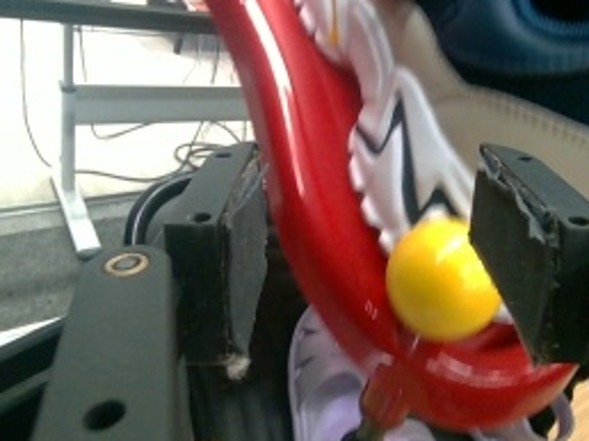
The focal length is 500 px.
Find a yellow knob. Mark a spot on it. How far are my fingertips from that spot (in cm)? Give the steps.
Where the fingertips would meet: pixel (381, 198), depth ≈ 11.2 cm
Yellow knob: pixel (437, 282), depth ≈ 12.6 cm
Ahead = object depth - fingertip depth = 12.6 - 11.2 = 1.4 cm
Right of the fingertips ≈ 1.5 cm
Down from the fingertips ≈ 2.2 cm
Distance = sqrt(ahead^2 + right^2 + down^2) = sqrt(1.4^2 + 1.5^2 + 2.2^2) = 3.0 cm
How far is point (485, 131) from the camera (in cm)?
14.2
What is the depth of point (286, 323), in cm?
34.4
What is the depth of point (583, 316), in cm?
7.7
